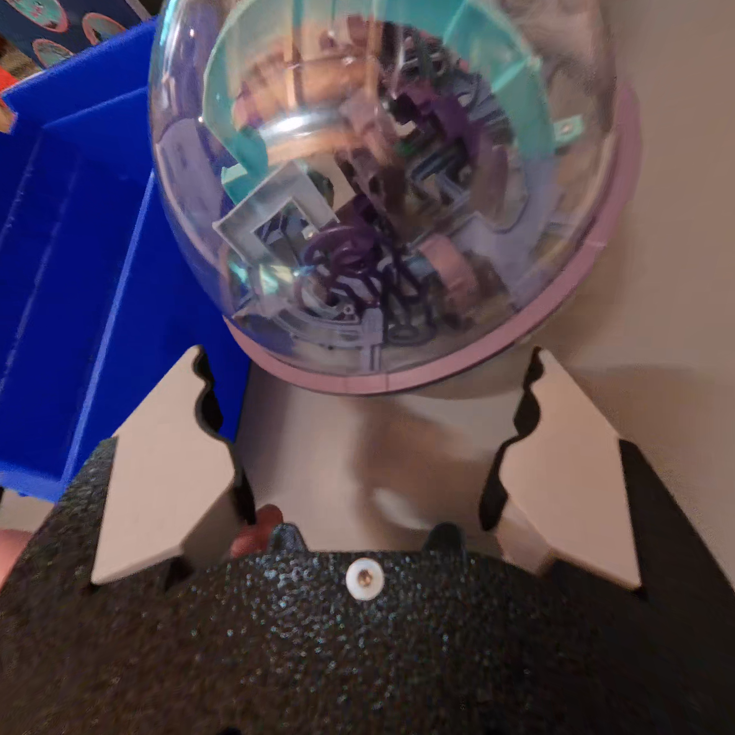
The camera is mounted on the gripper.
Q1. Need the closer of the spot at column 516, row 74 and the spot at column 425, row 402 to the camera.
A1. the spot at column 516, row 74

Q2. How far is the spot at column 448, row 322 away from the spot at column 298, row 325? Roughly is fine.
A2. 5 centimeters

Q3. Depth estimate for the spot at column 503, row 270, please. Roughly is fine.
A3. 9 centimeters

